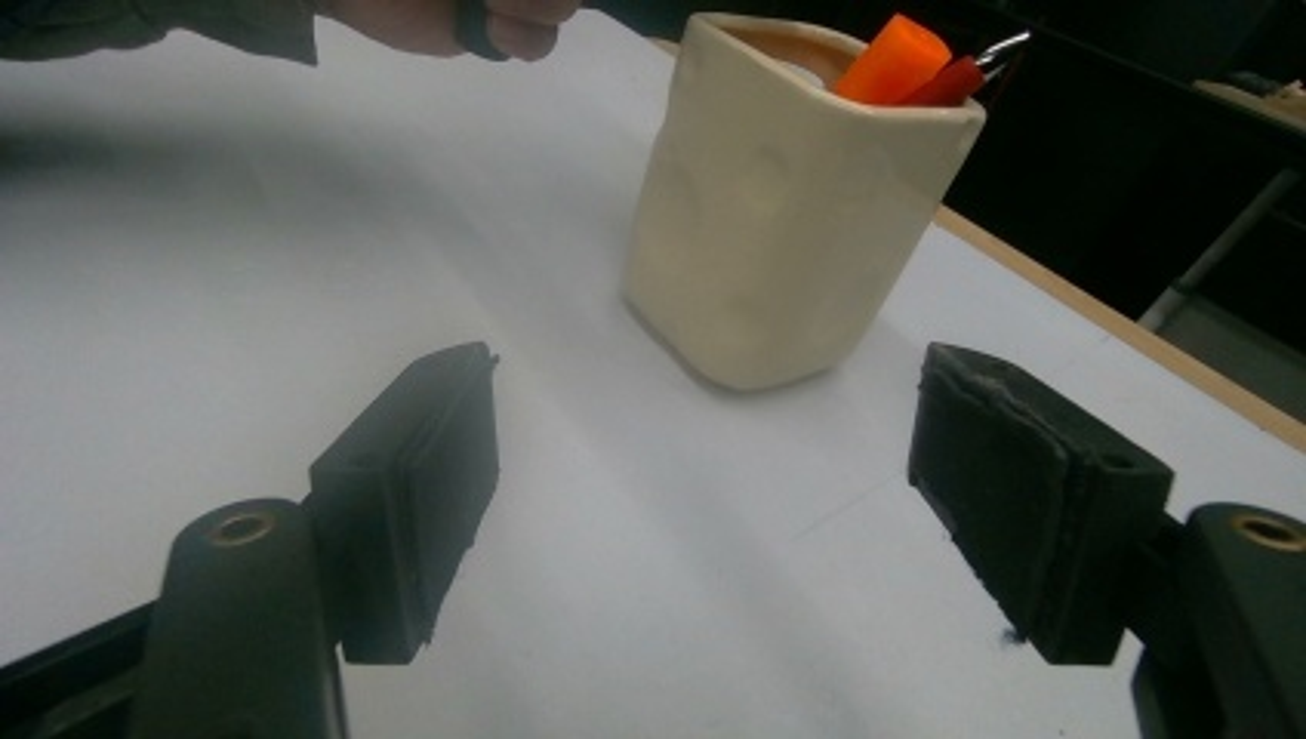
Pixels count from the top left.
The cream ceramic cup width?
About 0.094 m

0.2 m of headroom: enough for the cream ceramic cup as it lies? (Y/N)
Y

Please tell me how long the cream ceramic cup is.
About 0.131 m

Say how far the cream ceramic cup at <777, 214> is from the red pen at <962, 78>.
About 0.076 m

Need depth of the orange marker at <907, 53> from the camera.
About 0.209 m

